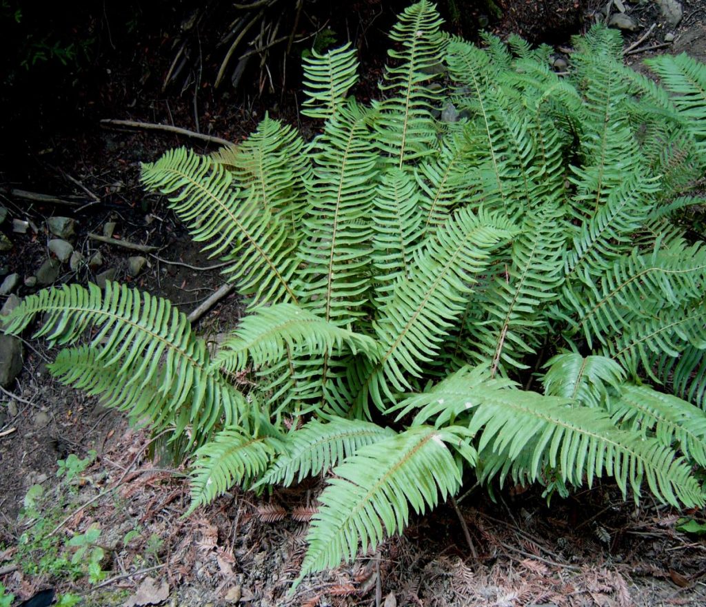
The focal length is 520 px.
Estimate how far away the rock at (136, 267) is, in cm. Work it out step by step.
Edges: (134, 255), (134, 276)
True size: about 14.2 cm
Apparent size = 276 - 255 = 21 px
Distance = focal length * true size / apparent size = 520 * 14.2 / 21 = 351.6 cm
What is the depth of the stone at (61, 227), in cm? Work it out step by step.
Edges: (47, 223), (76, 223)
True size: about 19.1 cm
Apparent size = 76 - 47 = 29 px
Distance = focal length * true size / apparent size = 520 * 19.1 / 29 = 342.5 cm
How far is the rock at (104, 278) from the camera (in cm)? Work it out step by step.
Edges: (96, 284), (116, 269)
True size: about 16.3 cm
Apparent size = sqrt((116 - 96)^2 + (284 - 269)^2) = 25 px
Distance = focal length * true size / apparent size = 520 * 16.3 / 25 = 339.0 cm
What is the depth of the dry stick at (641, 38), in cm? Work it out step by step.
Edges: (623, 54), (657, 25)
True size: about 42.4 cm
Apparent size = sqrt((657 - 623)^2 + (54 - 25)^2) = 45 px
Distance = focal length * true size / apparent size = 520 * 42.4 / 45 = 490.0 cm
